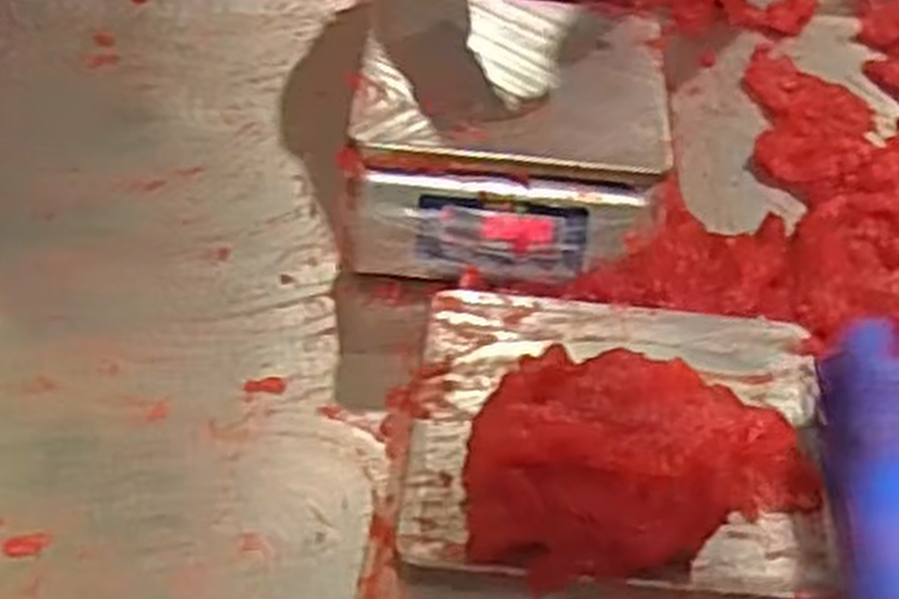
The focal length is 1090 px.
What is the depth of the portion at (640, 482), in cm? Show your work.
Edge pixels: (462, 471), (815, 473)
Actual size ≈ 16.0 cm
Size in the image = √((815 − 462)² + (473 − 471)²) = 353 px
Distance = focal length × actual size / size in the image = 1090 × 16.0 / 353 = 49.4 cm
